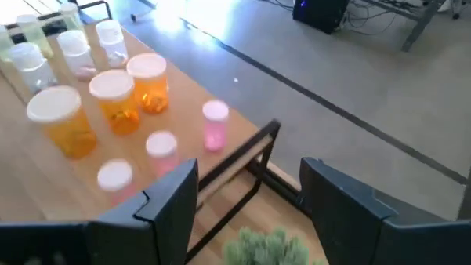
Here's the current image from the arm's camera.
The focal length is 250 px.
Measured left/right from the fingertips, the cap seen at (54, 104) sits 0.18 meters to the left.
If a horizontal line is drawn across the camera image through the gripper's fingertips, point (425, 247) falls below it.
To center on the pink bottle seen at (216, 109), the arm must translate left.
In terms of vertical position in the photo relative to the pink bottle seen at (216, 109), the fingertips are further down.
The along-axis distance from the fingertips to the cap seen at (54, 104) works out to 0.14 meters.
